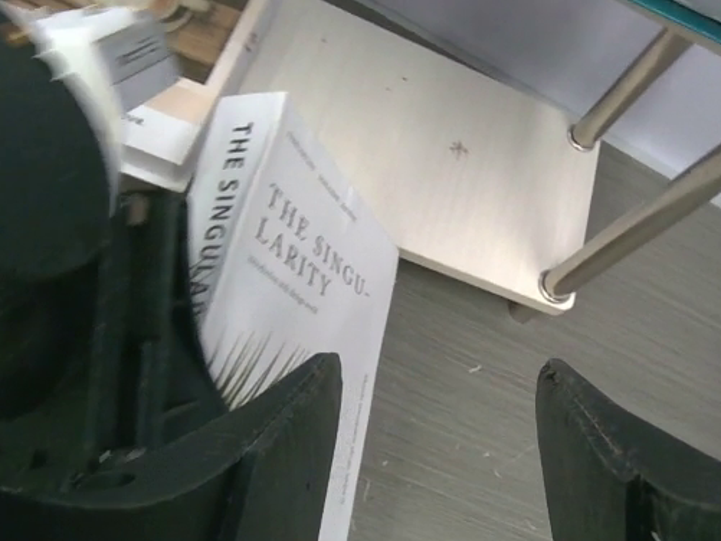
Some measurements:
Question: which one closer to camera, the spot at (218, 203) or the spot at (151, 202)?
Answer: the spot at (151, 202)

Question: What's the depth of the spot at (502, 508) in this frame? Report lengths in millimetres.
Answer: 488 mm

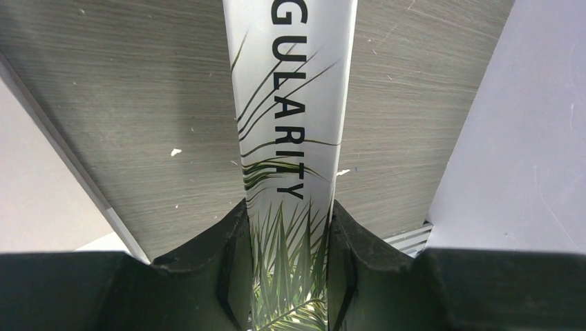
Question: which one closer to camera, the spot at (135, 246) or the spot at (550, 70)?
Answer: the spot at (135, 246)

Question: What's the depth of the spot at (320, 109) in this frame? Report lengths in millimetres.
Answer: 89 mm

